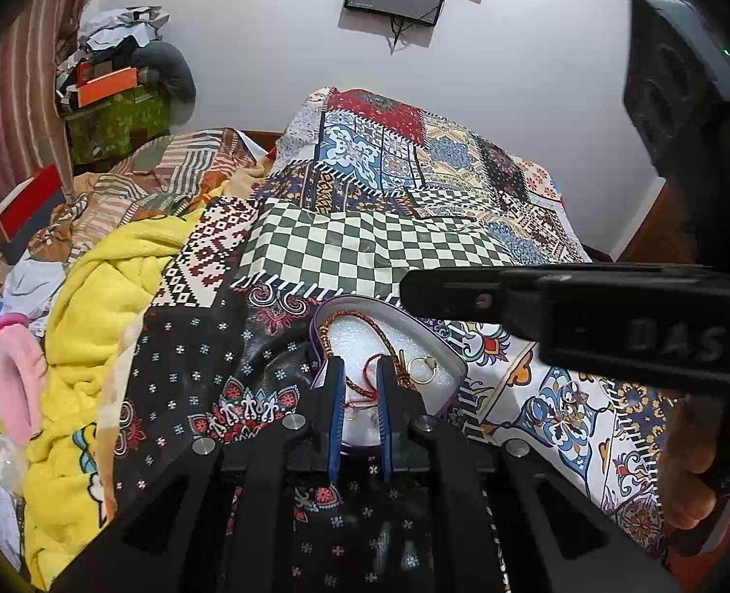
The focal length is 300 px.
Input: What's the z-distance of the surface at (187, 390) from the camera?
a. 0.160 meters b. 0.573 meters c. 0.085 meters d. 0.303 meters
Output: a
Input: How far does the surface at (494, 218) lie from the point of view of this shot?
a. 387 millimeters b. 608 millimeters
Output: a
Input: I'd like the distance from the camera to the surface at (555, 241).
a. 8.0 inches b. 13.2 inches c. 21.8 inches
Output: c
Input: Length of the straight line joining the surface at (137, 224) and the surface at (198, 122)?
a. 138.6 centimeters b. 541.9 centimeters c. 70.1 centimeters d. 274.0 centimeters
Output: a
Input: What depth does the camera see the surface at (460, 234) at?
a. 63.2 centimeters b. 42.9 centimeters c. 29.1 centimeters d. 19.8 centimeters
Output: c
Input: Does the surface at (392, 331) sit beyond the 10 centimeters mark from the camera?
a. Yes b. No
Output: a
